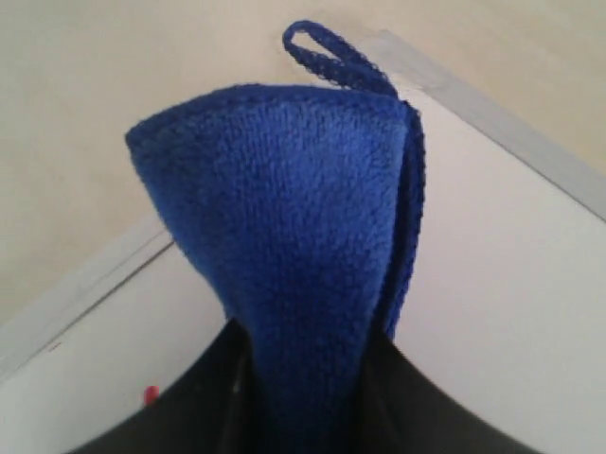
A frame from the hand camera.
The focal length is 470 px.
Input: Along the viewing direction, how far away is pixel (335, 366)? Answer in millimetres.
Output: 82mm.
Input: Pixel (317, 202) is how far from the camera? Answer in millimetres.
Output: 84mm.
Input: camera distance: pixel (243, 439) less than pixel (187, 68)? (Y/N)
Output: Y.
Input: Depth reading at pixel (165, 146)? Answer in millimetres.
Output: 84mm.
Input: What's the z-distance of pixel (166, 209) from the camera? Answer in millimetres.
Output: 89mm.
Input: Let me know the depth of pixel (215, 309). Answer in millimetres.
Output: 157mm.
